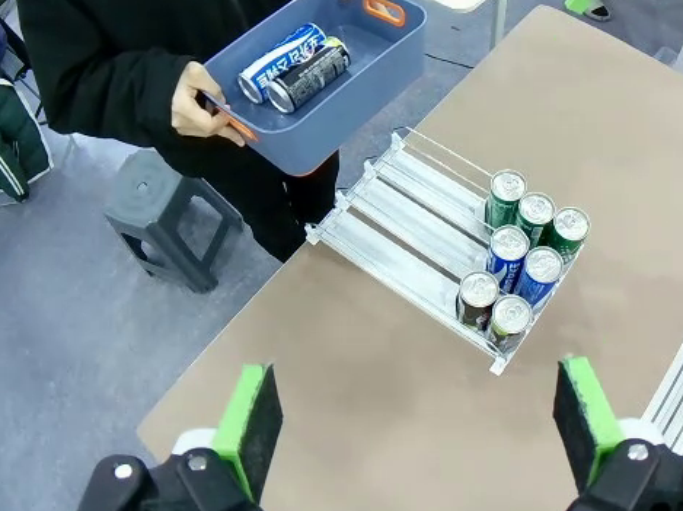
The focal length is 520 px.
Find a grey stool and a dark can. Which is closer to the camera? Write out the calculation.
Grey stool: pixel (149, 200), depth ≈ 146.1 cm
Dark can: pixel (305, 80), depth ≈ 66.5 cm
Comparison: 66.5 < 146.1
Closer to the camera: dark can
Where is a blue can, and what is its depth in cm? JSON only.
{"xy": [508, 248], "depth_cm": 68.1}
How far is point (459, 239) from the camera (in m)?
0.840
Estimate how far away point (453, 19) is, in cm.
241.1
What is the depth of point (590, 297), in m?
0.789
